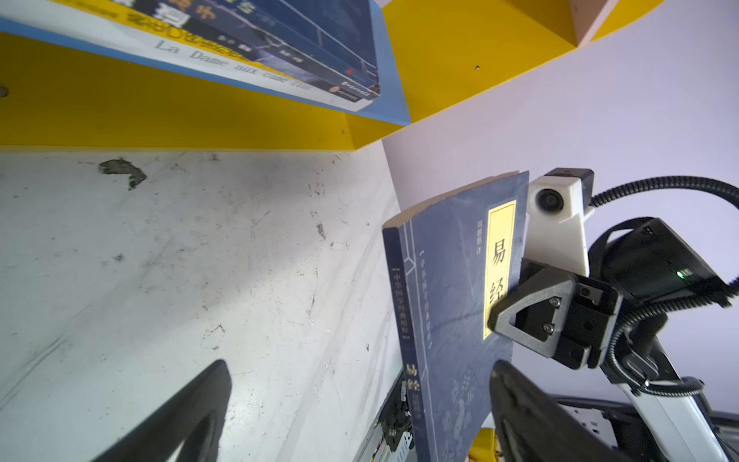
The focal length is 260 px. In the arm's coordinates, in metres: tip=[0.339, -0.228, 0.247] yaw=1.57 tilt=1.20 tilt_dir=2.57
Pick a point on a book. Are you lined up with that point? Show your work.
Book: pixel (455, 239)
Where the gripper would land if lowered vertically: (135, 367)
Offset right in the image ≈ 0.048 m
Offset up in the image ≈ 0.059 m
Image right, in the arm's axes = (cos(yaw), sin(yaw)) = (cos(1.57), sin(1.57)) = (0.001, 1.000)
Image up, in the arm's axes = (-sin(yaw), cos(yaw)) = (-1.000, 0.001)
Move = offset right × image right + offset up × image up = 0.048 × (0.001, 1.000) + 0.059 × (-1.000, 0.001) = (-0.059, 0.048) m
Goal = tip + move = (0.339, -0.228) + (-0.059, 0.048) = (0.280, -0.180) m
Length of the move = √((-0.059)² + 0.048²) = 0.076 m
Lined up (within 0.02 m)? 0.076 ≥ 0.02, so no
